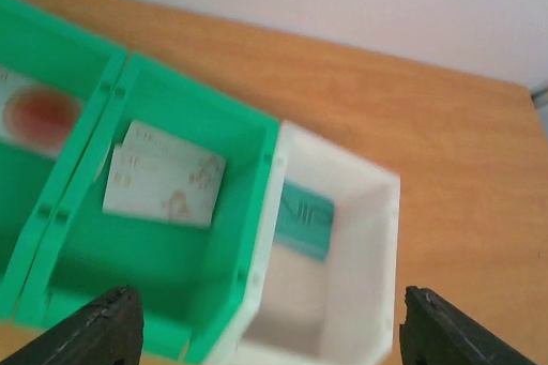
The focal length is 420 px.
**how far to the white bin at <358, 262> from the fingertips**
Around 11 in

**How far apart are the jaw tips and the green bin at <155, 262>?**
Around 10 in

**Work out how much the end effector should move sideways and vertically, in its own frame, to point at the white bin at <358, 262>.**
Right: 3 in; down: 6 in

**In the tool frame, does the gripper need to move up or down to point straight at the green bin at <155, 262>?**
Down

